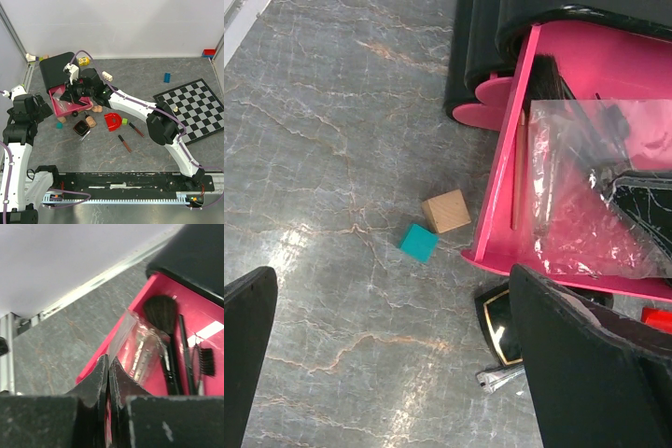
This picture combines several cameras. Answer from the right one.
In the real world, how wide is the teal cube @ (419, 242) in inches? Format: JSON
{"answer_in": 1.1}

